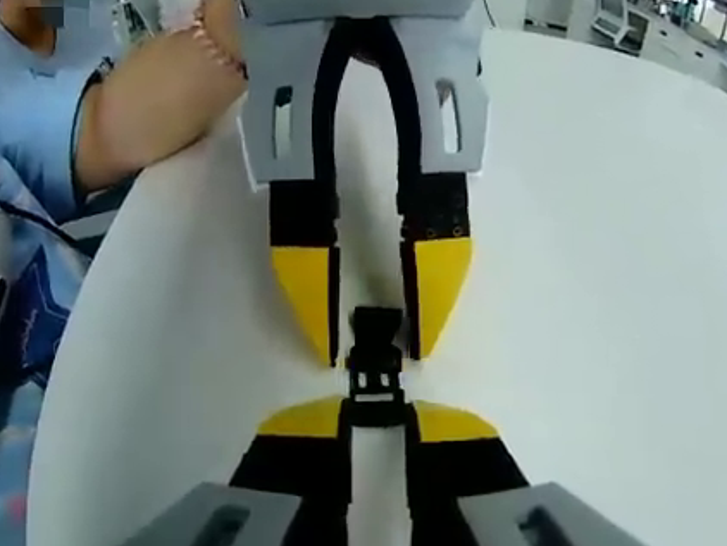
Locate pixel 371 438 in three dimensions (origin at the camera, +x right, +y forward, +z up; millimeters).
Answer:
(2, 125, -62)

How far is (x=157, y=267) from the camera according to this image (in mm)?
179

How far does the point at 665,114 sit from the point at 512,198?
354 millimetres

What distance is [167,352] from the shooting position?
14.8cm

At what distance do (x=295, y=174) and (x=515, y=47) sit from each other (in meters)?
0.49

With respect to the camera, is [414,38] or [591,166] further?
[591,166]

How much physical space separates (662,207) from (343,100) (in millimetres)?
279

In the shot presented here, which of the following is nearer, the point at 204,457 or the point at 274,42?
the point at 274,42

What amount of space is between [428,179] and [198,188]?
17.1cm

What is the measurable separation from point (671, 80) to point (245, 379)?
814 mm

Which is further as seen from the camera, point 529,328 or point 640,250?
point 640,250

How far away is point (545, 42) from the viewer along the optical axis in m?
0.46

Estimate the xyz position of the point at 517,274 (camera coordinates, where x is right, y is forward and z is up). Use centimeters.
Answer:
(7.7, 17.0, -0.2)

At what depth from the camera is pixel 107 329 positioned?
0.15 metres

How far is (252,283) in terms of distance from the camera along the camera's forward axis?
6.75 inches

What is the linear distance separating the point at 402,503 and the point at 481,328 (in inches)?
3.23

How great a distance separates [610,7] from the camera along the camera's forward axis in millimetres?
1819

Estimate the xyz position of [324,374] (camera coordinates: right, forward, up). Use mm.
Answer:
(-16, 142, -41)

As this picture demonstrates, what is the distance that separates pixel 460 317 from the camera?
0.513ft

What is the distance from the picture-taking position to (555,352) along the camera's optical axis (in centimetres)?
14.2

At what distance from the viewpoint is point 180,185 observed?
0.22 meters

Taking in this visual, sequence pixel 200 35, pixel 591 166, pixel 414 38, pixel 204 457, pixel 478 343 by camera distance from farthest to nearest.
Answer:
pixel 591 166 > pixel 200 35 > pixel 478 343 > pixel 204 457 > pixel 414 38

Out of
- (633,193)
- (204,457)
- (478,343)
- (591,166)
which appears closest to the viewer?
(204,457)
